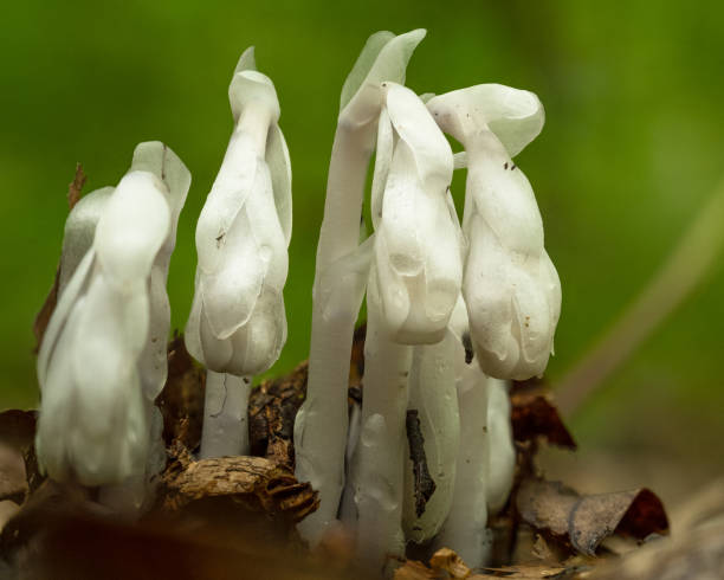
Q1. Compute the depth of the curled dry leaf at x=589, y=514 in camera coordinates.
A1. approximately 14.9 centimeters

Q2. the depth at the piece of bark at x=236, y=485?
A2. approximately 12.5 centimeters

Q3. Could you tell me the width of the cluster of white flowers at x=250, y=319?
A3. approximately 4.8 centimeters

